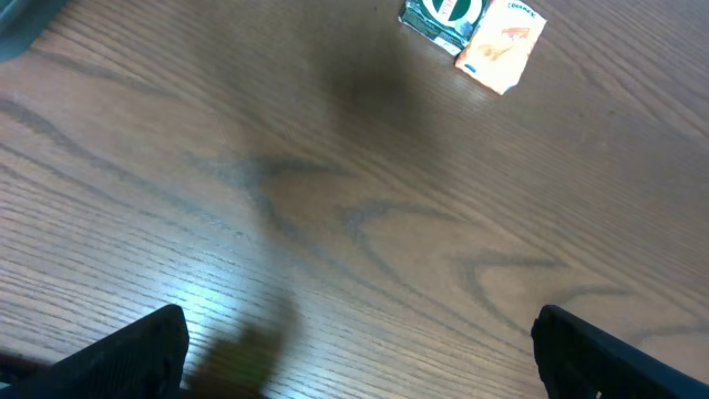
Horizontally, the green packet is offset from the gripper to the right.
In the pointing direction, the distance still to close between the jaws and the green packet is 256mm.
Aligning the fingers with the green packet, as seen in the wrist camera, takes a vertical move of 76mm up.
